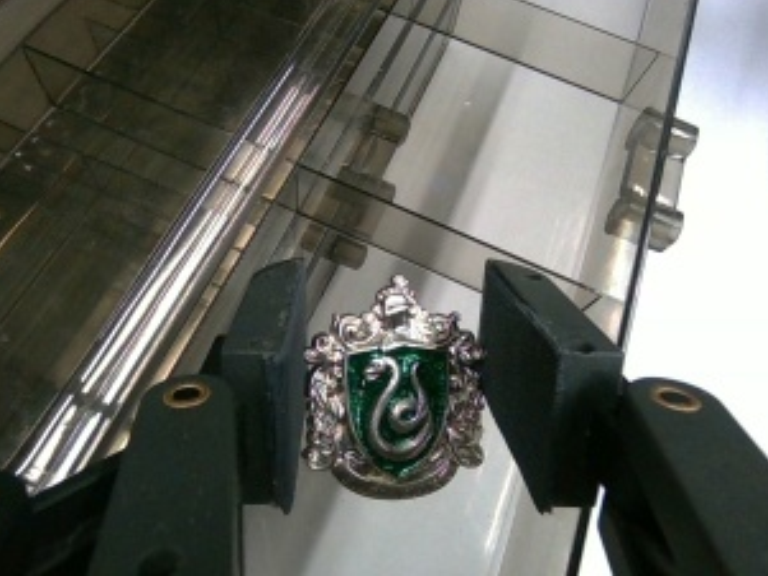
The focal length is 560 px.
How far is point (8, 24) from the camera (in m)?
0.18
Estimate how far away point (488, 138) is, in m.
0.24
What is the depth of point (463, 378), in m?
0.09
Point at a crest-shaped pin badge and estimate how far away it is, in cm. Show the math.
Pixel: (394, 403)
Edges: (310, 387), (478, 387)
Span in the image = 478 - 310 = 168 px
Real span ≈ 2.7 cm
Depth = focal length × real span / span in the image = 560 × 2.7 / 168 = 9.0 cm
